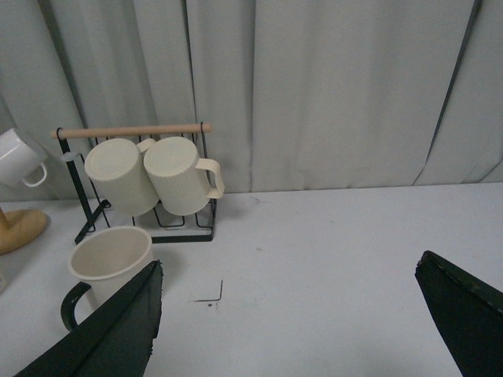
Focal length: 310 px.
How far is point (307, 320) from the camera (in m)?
0.387
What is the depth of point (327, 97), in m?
0.525
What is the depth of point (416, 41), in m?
0.475
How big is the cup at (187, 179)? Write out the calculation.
Real size ≈ 11.6 cm
Edges: (167, 137), (201, 207)
Size in the image = √((201 - 167)² + (207 - 137)²) = 78 px
